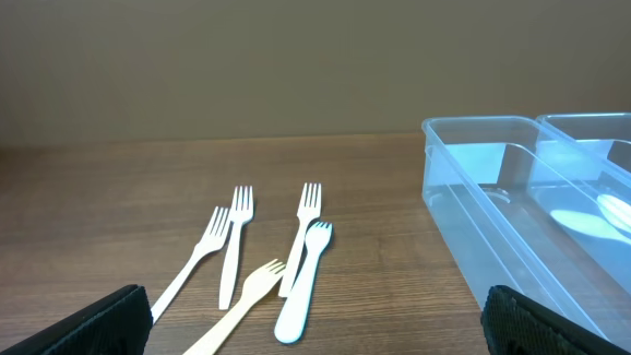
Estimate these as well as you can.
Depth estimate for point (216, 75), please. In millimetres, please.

~566 mm.

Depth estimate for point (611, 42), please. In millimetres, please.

~557 mm.

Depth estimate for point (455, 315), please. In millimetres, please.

~293 mm.

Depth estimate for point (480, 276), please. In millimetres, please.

~298 mm.

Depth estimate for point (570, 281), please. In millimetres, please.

~318 mm.

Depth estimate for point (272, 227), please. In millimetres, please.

~404 mm.

